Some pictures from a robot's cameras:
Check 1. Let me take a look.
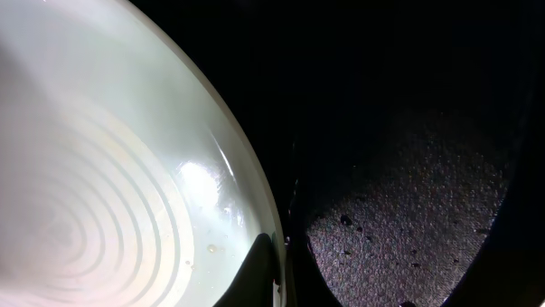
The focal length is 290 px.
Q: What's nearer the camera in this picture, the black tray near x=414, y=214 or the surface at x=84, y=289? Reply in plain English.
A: That's the black tray near x=414, y=214.
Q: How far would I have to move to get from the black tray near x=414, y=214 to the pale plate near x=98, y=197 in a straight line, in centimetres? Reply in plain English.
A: 10.4 centimetres
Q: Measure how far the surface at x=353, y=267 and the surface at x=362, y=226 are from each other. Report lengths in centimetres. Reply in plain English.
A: Somewhere around 1.7 centimetres.
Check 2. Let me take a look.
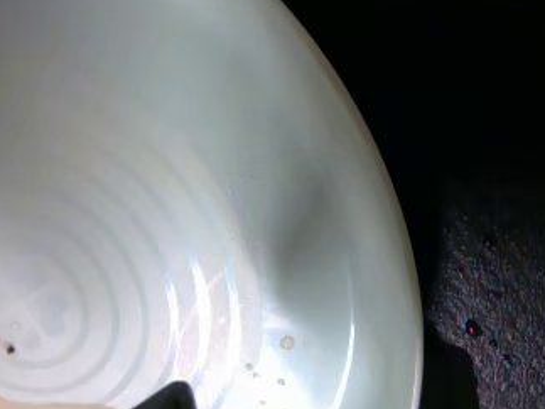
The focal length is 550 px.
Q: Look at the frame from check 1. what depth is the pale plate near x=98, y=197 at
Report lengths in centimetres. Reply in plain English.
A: The pale plate near x=98, y=197 sits about 10.1 centimetres away.
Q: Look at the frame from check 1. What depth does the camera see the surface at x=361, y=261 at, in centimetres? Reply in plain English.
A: Maybe 9.9 centimetres.
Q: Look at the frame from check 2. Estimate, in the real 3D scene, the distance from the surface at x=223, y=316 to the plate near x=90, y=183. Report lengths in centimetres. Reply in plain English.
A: I'd say 3.9 centimetres.
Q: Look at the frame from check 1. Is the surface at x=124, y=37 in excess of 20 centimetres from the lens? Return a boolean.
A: false
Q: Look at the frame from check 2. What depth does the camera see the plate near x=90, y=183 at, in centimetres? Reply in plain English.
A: Looks like 12.1 centimetres.
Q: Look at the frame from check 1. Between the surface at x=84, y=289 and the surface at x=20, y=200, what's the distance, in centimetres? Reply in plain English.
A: Looks like 4.2 centimetres.
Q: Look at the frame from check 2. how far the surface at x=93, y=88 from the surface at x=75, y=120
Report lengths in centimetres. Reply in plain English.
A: Straight line: 0.8 centimetres.
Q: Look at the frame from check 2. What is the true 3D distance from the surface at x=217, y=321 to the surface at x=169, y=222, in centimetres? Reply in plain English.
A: approx 2.3 centimetres
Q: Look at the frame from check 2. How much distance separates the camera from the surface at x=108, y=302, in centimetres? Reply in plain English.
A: It's roughly 12.2 centimetres from the lens.
